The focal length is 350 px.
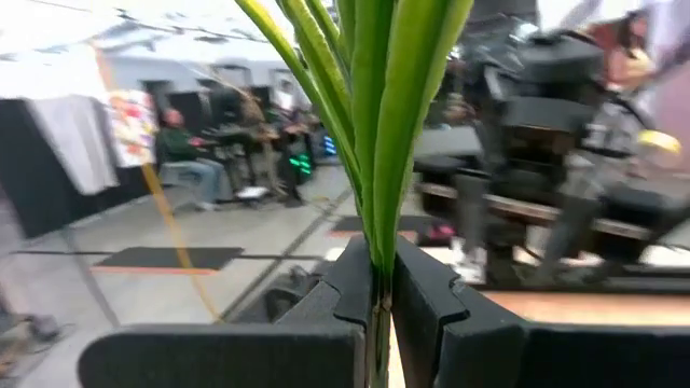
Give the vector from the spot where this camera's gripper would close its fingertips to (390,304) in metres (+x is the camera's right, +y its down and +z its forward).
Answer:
(0.002, 0.010, -0.015)

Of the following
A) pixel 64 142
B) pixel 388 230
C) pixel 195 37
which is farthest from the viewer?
pixel 195 37

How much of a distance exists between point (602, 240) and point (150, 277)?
10.788ft

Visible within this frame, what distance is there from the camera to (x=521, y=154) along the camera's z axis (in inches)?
11.67

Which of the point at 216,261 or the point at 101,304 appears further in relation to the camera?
the point at 216,261

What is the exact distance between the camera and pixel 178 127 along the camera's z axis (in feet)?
14.835

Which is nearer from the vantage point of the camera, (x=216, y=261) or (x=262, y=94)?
(x=216, y=261)

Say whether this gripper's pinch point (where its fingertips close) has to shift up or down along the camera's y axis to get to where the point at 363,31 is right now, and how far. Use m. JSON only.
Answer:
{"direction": "up", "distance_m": 0.051}

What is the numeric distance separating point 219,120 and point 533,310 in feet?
14.251

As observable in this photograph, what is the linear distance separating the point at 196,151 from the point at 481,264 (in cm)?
459.9

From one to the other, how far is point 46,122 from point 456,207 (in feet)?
16.769

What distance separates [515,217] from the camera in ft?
1.011

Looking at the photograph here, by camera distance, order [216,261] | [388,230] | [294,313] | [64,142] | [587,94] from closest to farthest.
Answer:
[294,313] → [388,230] → [587,94] → [216,261] → [64,142]

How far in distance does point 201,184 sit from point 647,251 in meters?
4.925

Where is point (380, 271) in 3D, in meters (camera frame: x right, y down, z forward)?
(0.008, 0.019, 0.090)

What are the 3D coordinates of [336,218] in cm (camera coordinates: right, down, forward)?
(-11.5, 21.7, 366.8)

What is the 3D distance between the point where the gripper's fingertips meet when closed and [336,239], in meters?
3.054

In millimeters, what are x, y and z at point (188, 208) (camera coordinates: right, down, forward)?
(-2219, 153, 4835)

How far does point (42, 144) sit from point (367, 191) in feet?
17.183

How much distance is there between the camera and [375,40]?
0.219 feet

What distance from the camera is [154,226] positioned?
4.229m

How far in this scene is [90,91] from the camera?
4.288 m

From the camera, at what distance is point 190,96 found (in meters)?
4.502

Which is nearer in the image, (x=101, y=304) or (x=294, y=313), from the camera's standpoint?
(x=294, y=313)

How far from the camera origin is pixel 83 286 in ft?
9.573

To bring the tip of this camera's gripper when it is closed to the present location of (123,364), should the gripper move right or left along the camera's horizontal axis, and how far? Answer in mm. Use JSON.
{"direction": "left", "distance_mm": 33}

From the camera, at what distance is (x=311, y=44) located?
0.077 m
